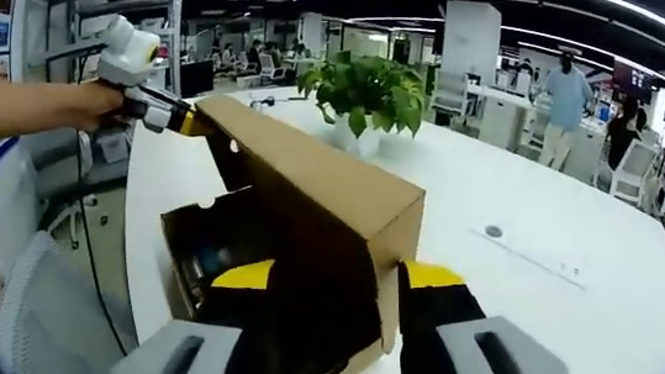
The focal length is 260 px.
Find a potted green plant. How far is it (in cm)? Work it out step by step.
Location: (367, 95)
Endpoints: (342, 52), (385, 131)
Apparent size = √((385 - 342)² + (131 - 52)²) = 90 px
True size ≈ 24.5 cm
Distance = focal length × true size / apparent size = 260 × 24.5 / 90 = 70.8 cm
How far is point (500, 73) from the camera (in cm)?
454.2
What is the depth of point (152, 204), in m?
0.45
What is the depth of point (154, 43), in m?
0.24
